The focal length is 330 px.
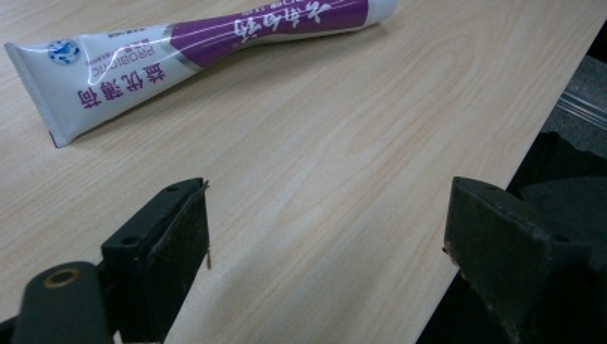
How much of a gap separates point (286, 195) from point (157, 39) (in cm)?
9.2

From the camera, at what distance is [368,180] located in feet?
0.487

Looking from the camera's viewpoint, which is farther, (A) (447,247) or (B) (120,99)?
(B) (120,99)

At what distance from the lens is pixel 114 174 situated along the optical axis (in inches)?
5.57

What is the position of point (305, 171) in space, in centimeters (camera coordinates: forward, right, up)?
(14.8, 0.1, 0.0)

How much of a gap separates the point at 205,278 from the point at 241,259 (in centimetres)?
1.5

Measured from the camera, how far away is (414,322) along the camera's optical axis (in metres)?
0.118

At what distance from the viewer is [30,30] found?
0.187 metres

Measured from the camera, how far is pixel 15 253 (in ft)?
0.398

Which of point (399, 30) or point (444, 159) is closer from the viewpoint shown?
point (444, 159)

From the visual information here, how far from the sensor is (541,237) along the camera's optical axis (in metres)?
0.063

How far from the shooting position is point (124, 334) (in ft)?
0.219

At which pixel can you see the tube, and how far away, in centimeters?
[202,44], 15.2 centimeters

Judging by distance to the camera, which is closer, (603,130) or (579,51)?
(579,51)

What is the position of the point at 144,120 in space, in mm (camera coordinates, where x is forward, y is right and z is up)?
(158, -78, 25)

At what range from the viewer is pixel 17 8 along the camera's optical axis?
0.196m

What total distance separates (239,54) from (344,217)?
11.3 centimetres

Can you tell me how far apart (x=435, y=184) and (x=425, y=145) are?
22 mm
